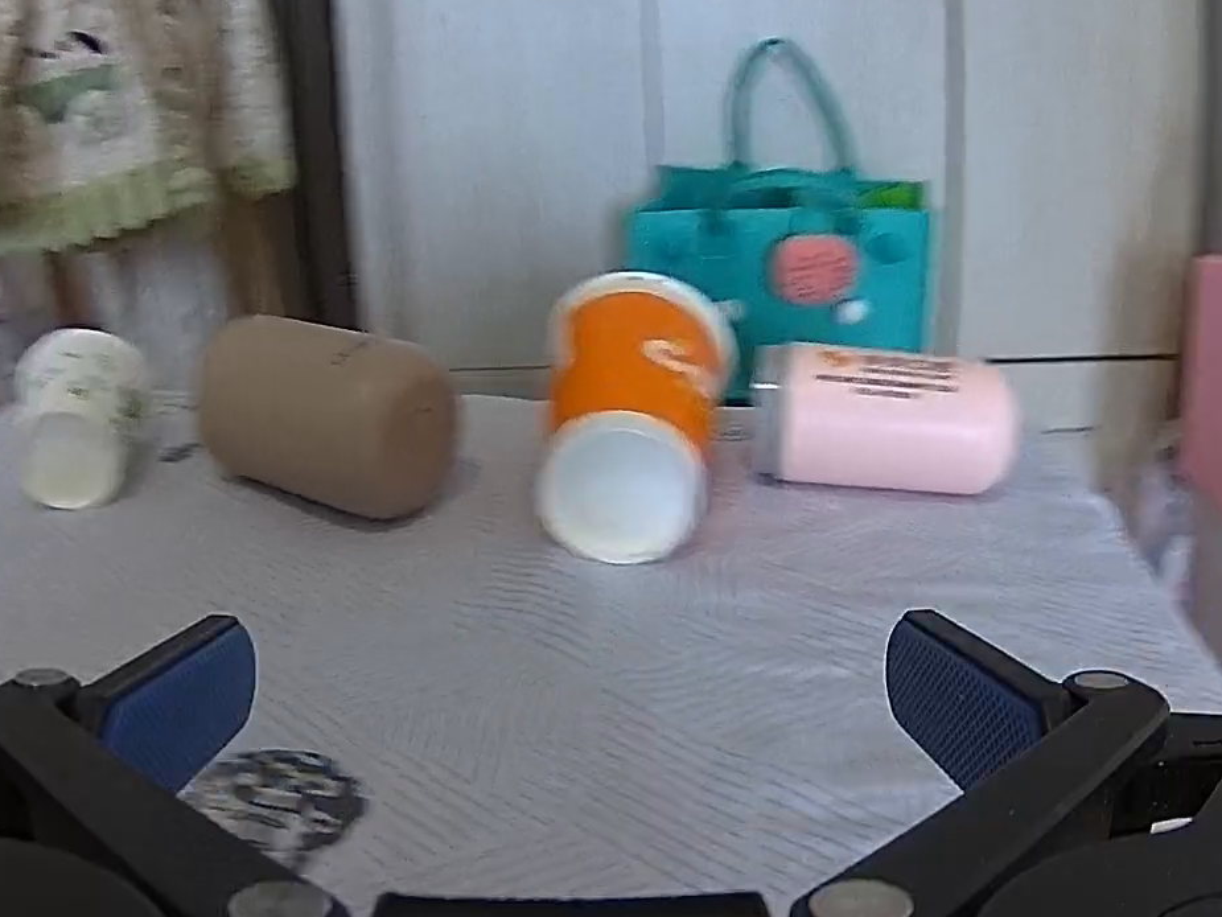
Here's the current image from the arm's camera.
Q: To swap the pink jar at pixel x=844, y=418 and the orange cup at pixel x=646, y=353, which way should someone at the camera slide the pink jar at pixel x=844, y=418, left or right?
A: left
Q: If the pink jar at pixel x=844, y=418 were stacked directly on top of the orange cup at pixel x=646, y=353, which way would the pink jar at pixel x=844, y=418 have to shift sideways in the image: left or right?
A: left
